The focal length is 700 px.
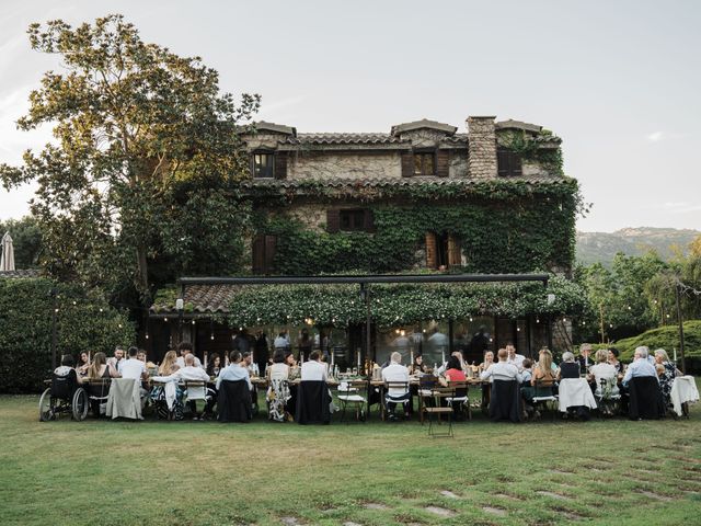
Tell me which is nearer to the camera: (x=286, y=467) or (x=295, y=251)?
(x=286, y=467)

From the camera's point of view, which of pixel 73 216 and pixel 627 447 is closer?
pixel 627 447

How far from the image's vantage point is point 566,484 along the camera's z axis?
7.58 meters

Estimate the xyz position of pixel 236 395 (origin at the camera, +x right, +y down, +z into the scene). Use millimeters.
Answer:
(-2226, 2567, 13586)

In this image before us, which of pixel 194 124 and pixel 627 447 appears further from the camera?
pixel 194 124

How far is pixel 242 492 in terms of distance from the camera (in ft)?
24.4

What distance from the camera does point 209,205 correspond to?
71.7 ft

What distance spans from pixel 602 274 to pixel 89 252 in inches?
1725

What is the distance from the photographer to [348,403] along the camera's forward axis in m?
17.2

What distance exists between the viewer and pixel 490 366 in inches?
546

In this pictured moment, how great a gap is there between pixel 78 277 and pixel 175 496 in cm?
1650

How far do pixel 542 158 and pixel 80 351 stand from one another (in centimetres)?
1748

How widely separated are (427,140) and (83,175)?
12344mm

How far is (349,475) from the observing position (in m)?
8.23

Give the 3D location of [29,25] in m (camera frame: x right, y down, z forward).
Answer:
(-9.70, -7.15, 21.08)

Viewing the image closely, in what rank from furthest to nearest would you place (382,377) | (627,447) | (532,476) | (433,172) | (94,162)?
(433,172) → (94,162) → (382,377) → (627,447) → (532,476)

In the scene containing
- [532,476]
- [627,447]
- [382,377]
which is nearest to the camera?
[532,476]

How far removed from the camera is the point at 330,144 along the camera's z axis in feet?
86.1

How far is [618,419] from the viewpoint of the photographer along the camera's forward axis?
13.6 m

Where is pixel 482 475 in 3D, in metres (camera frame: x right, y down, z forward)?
(1.54, 2.47, 8.14)

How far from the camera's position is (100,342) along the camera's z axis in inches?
819

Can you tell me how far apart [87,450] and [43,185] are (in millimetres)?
13322

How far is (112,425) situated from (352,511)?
25.9 ft
